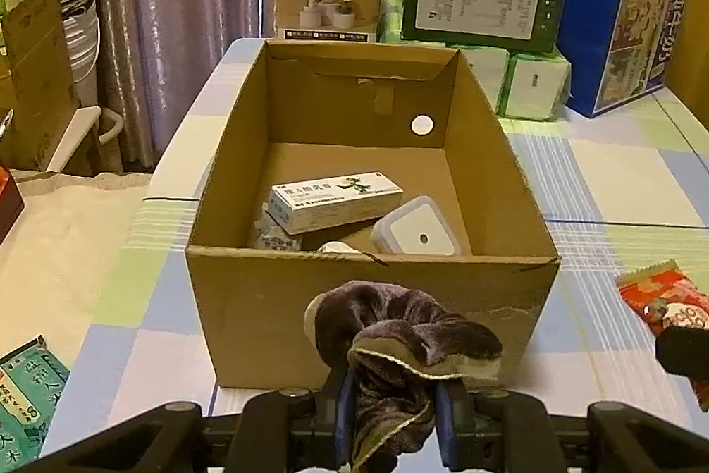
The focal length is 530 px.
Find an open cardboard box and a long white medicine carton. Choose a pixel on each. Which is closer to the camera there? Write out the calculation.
Open cardboard box: pixel (273, 312), depth ≈ 30.8 cm
Long white medicine carton: pixel (335, 201), depth ≈ 46.6 cm
Compare the depths: 30.8 < 46.6
Closer: open cardboard box
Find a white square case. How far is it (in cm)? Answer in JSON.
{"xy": [418, 236], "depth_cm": 44.4}
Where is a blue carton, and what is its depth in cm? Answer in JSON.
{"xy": [624, 33], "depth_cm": 67.8}
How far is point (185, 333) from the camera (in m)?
0.395
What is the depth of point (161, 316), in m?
0.405
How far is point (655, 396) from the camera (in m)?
0.386
